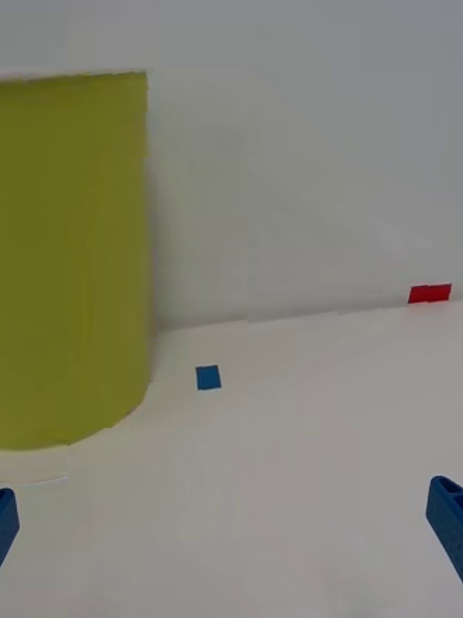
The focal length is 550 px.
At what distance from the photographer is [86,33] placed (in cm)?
42.4

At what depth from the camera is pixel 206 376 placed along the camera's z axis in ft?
1.47

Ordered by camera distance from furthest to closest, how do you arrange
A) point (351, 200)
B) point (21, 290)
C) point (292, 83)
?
point (351, 200) > point (292, 83) > point (21, 290)

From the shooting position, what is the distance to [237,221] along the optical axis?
0.51 meters

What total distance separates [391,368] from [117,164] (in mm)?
269

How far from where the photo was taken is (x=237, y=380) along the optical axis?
0.44 metres

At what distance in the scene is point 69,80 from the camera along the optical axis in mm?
277

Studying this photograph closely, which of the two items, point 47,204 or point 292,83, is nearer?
point 47,204

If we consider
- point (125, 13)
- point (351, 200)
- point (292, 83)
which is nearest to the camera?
point (125, 13)

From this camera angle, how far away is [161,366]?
1.529 feet

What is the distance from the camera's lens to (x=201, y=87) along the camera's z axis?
45.4cm

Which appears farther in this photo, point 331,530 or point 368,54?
point 368,54

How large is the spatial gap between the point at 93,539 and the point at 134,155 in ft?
0.73

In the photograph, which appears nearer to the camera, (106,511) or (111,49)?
(106,511)

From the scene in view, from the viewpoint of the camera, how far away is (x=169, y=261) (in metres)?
0.51

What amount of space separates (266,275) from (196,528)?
0.29 m

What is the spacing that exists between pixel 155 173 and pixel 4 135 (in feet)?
0.70

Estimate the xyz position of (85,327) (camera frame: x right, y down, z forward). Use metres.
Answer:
(-0.091, 0.012, 0.342)

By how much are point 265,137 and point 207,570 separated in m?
0.35

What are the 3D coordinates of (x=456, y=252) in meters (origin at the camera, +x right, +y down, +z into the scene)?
(0.224, -0.056, 0.556)

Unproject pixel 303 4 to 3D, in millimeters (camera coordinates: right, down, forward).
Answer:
(56, -237, 442)

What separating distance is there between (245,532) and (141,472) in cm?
8.3

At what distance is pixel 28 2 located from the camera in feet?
1.35
